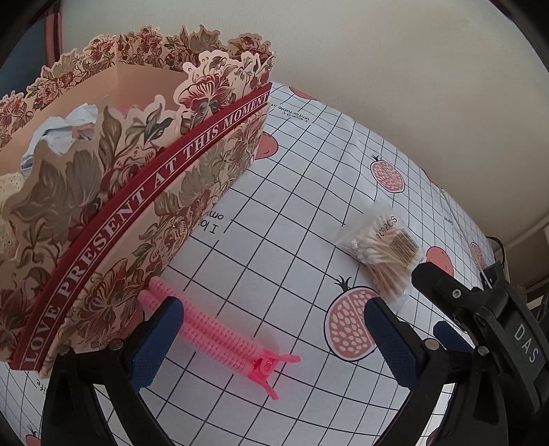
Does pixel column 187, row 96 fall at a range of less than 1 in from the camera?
No

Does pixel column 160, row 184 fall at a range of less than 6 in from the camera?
Yes

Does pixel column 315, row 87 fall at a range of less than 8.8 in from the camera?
No

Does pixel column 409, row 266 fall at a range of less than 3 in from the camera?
No

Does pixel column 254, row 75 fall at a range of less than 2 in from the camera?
No

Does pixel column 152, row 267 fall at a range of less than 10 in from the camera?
Yes

